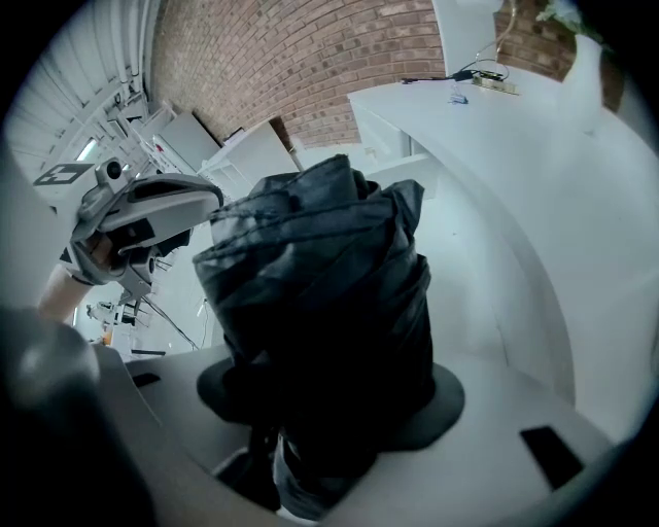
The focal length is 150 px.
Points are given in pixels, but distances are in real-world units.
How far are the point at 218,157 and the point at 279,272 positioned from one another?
1571mm

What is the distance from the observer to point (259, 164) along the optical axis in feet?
3.566

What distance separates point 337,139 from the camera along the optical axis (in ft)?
3.209

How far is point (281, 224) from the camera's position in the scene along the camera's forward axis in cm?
8.2

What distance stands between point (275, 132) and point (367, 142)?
1277 mm

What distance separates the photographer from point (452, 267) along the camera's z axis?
0.176m

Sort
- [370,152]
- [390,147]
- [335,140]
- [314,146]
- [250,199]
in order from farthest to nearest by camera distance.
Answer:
[314,146], [335,140], [370,152], [390,147], [250,199]

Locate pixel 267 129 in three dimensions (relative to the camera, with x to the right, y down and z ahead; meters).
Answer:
(-0.523, -1.080, 0.991)

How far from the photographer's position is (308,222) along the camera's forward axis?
0.084 metres

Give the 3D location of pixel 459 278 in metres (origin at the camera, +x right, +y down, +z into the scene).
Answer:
(0.164, 0.022, 0.166)

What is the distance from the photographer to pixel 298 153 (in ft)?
4.176

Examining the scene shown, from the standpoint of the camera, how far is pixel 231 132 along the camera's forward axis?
133.4cm

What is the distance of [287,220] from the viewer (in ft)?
0.272

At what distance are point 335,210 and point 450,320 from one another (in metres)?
0.182

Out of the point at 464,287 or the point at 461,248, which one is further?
the point at 461,248

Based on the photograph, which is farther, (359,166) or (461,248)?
(359,166)

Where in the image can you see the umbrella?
[320, 288]

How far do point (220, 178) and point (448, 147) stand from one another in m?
1.861
